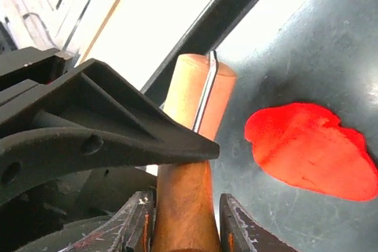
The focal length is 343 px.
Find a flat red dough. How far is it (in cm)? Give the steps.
Location: (311, 150)
Endpoints: (244, 130), (374, 162)
Span in the image = √((374 - 244)² + (162 - 130)²) = 134 px
True span ≈ 9.8 cm
Distance = focal length · true span / span in the image = 343 · 9.8 / 134 = 25.1 cm
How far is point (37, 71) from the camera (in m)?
0.142
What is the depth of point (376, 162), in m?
0.225
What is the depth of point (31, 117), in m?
0.113
